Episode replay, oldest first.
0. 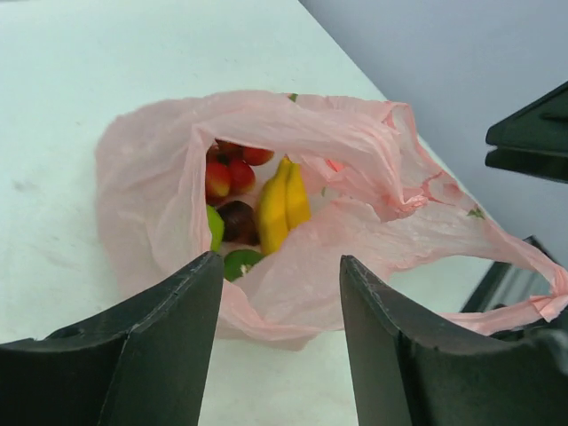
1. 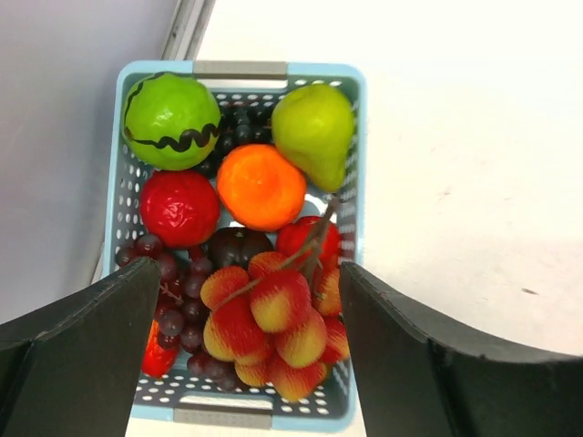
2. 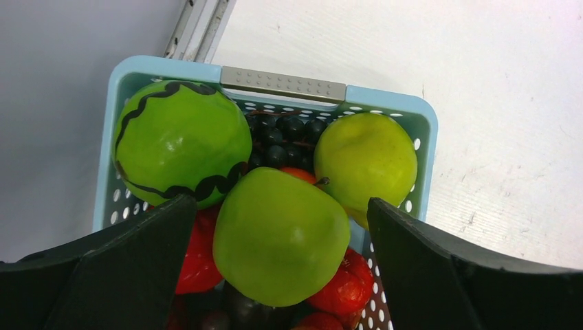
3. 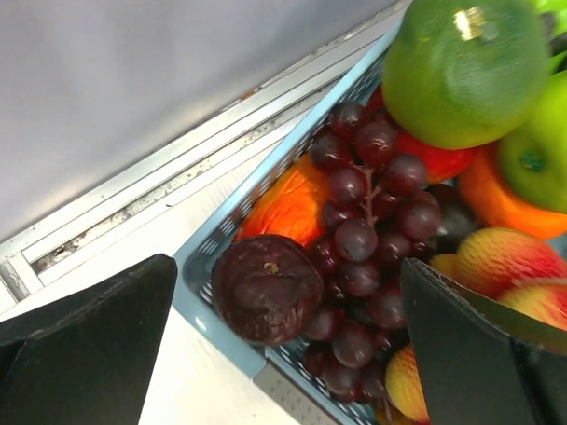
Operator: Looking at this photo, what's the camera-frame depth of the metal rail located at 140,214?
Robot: Around 28.6 cm.
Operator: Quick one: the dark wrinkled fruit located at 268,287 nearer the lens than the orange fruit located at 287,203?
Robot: Yes.
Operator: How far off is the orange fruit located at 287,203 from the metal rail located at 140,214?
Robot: Around 12.3 cm.
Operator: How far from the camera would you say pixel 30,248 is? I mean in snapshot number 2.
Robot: Around 19.9 cm.
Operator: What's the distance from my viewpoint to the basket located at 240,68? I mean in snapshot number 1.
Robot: Around 32.7 cm.
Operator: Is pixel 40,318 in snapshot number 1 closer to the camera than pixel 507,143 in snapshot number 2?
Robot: Yes.
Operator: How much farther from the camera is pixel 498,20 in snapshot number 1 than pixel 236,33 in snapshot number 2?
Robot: 15.6 cm.
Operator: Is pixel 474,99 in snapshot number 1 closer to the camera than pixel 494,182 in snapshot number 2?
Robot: No.
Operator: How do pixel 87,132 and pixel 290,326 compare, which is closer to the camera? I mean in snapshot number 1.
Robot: Pixel 290,326.
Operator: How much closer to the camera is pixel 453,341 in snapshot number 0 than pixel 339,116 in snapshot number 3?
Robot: 14.1 cm.
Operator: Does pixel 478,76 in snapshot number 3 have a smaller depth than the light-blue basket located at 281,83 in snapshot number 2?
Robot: Yes.
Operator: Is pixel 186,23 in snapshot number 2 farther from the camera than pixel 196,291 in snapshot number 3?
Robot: Yes.
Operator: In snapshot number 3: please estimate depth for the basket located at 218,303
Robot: Around 18.0 cm.
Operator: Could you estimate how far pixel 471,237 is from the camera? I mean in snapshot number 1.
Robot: Around 40.6 cm.
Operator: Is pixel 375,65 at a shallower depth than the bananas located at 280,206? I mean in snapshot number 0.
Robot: No.
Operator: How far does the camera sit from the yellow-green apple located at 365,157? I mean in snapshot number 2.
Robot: Around 18.1 cm.
